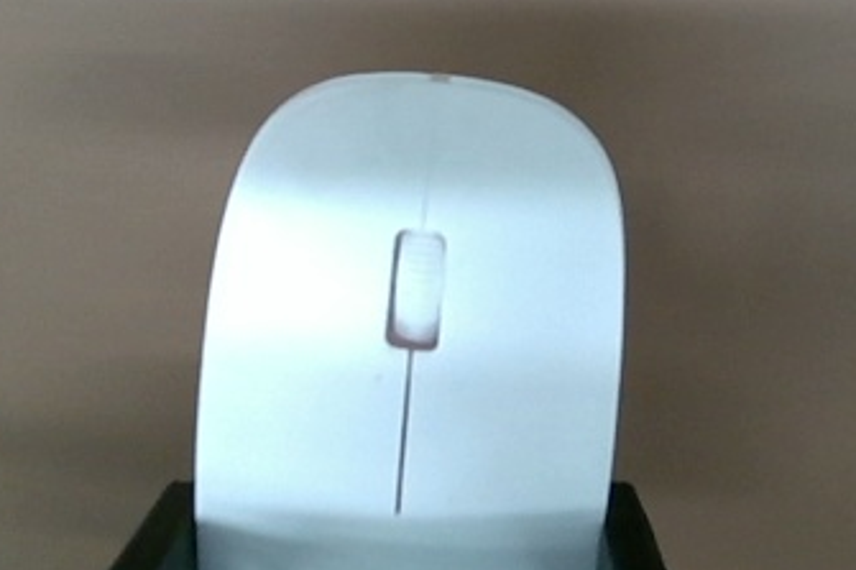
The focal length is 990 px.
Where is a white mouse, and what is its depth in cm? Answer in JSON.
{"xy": [415, 336], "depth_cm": 13.5}
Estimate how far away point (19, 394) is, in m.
0.221
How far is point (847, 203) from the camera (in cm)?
20.4
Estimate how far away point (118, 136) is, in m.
0.205
